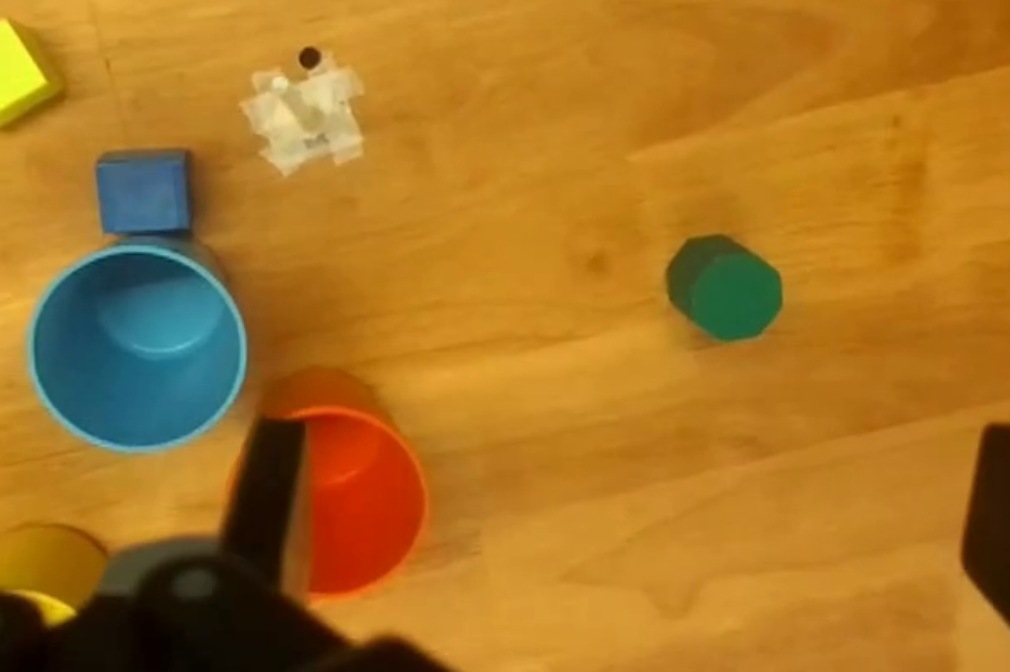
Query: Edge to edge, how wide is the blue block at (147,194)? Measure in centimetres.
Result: 3.7 centimetres
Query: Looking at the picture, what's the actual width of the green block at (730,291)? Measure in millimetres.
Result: 50 millimetres
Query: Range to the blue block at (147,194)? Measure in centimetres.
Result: 48.2 centimetres
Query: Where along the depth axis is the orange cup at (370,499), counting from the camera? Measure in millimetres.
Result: 526 millimetres
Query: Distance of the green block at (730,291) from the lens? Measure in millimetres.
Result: 505 millimetres
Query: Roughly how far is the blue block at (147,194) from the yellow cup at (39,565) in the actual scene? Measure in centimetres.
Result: 15.5 centimetres
